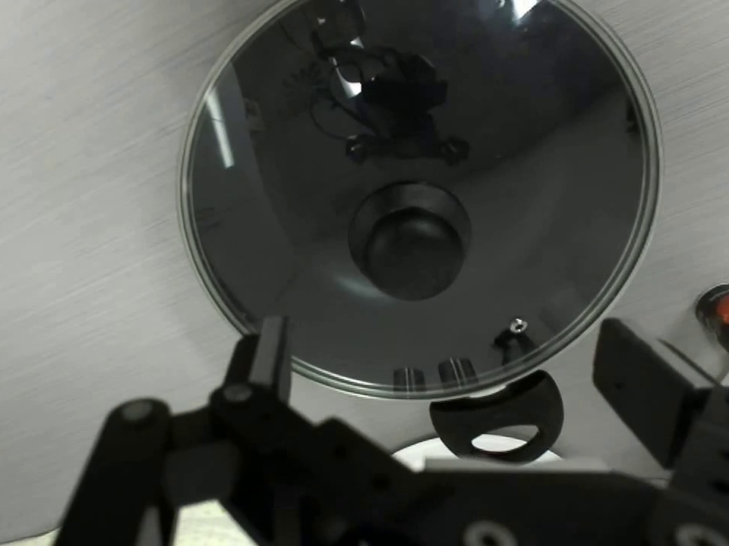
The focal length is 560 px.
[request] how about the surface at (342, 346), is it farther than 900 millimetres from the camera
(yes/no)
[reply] No
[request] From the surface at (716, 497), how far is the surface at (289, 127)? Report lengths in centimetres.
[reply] 33.5 centimetres
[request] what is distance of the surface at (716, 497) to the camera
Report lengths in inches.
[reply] 3.3 inches
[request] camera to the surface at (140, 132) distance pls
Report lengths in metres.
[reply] 0.395 metres
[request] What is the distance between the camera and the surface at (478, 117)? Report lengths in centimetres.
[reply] 37.5 centimetres
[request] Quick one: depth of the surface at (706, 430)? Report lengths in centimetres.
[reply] 10.1 centimetres
